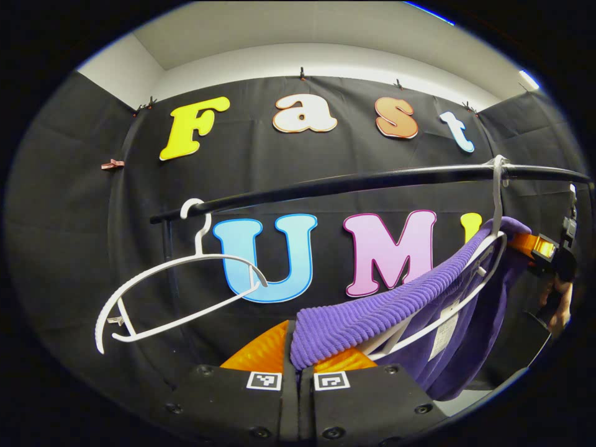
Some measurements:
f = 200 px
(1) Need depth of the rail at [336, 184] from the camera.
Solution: 18.1 cm
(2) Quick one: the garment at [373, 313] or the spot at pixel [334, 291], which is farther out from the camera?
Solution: the spot at pixel [334, 291]
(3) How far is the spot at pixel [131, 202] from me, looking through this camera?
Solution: 62.6 cm
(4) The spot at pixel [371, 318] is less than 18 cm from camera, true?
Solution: yep
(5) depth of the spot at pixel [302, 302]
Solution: 57.5 cm
